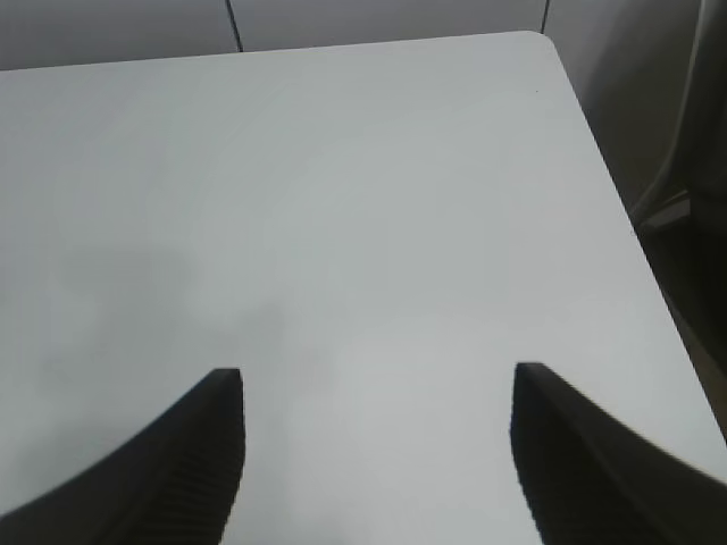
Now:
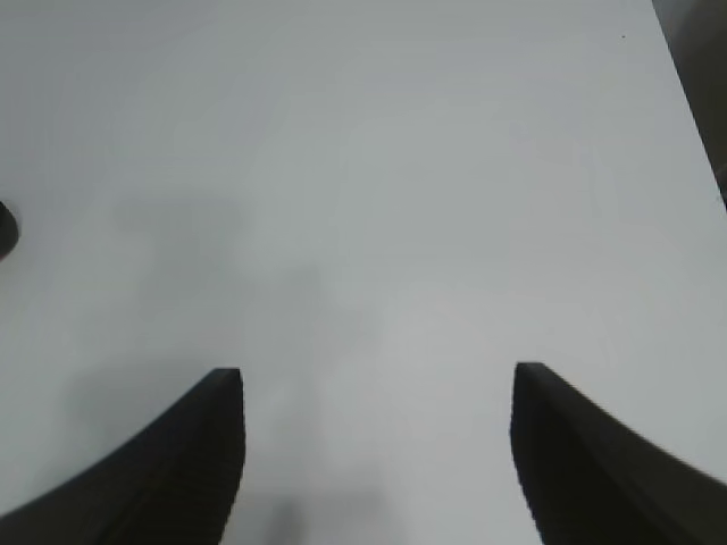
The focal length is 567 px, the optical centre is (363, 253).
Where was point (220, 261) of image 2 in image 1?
[173, 327]
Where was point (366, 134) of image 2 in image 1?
[306, 193]
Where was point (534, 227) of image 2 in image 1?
[467, 267]
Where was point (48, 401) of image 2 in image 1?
[9, 483]
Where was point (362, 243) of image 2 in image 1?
[310, 296]
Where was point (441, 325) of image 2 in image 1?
[389, 367]
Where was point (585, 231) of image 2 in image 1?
[512, 267]
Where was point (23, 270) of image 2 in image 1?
out of view
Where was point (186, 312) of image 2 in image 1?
[143, 380]
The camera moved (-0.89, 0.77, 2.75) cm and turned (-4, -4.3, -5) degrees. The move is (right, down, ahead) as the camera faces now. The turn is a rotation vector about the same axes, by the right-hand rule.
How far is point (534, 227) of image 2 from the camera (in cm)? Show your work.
In image 1: (467, 267)
Lens distortion: small
Corrected for the turn = (467, 267) rotated by (4, 4.3, 5) degrees = (512, 238)
Shift in x = 512 − 534 = -22 px
Pixels from centre = 512 − 363 = 149 px
Depth = (focal length × move right − pixels from centre × move ahead) ÷ shift = (567 × (-0.89) − 149 × 2.75) ÷ (-22) = (-504.63 − 409.75) ÷ (-22) = -914.38 ÷ (-22) = 41.6 cm
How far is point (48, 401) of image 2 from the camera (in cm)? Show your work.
In image 1: (9, 483)
Lens distortion: small
Corrected for the turn = (9, 483) rotated by (4, 4.3, 5) degrees = (57, 402)
Shift in x = 57 − 48 = 9 px, too small to triangulate
Depth ≈ 35.5 cm
